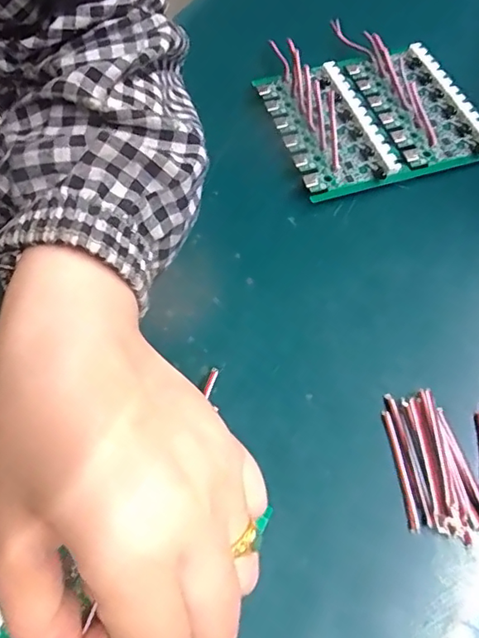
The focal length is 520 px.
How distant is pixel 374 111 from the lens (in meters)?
0.317

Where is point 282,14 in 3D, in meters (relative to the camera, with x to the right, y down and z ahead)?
(0.051, -0.360, 0.578)

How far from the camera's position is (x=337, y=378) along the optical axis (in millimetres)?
258

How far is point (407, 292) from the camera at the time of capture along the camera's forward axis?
28.6cm

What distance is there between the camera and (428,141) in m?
0.307

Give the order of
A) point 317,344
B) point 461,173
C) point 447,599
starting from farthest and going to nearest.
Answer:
point 461,173 → point 317,344 → point 447,599

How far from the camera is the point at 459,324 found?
0.910 ft

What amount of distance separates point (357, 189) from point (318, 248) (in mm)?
44

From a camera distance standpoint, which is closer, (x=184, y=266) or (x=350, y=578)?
(x=350, y=578)

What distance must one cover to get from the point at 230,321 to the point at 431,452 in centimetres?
10.7

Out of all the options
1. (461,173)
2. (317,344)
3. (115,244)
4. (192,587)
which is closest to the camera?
(192,587)

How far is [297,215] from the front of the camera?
0.292 meters

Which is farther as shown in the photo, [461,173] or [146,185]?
[461,173]

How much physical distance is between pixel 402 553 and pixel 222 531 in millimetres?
89

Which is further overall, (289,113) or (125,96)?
(289,113)

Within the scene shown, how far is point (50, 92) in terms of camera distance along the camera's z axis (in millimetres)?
214

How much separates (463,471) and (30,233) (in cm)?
20.2

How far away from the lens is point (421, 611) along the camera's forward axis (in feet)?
0.710

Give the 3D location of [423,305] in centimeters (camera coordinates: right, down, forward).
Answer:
(9.6, -0.9, 28.2)

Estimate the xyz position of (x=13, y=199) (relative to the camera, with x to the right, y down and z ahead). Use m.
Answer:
(-0.095, -0.051, 0.207)

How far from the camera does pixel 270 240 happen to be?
0.938ft

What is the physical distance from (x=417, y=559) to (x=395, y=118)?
23.7 centimetres

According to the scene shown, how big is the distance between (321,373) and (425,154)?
5.86 inches
